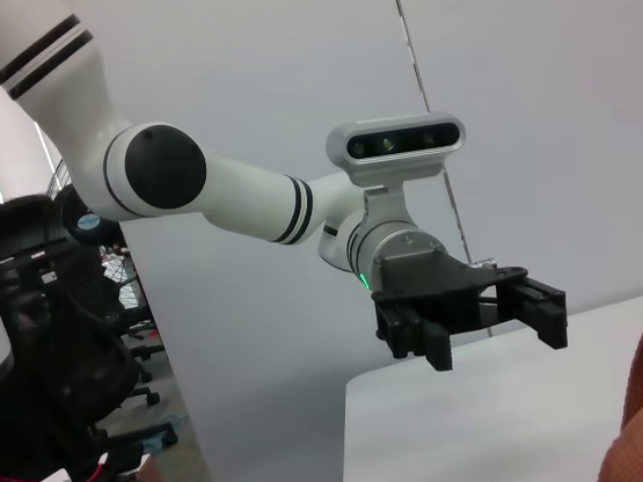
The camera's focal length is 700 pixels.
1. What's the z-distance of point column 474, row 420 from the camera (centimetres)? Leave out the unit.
68.1
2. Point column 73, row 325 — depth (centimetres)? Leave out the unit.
201.1
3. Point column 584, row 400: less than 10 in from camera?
no
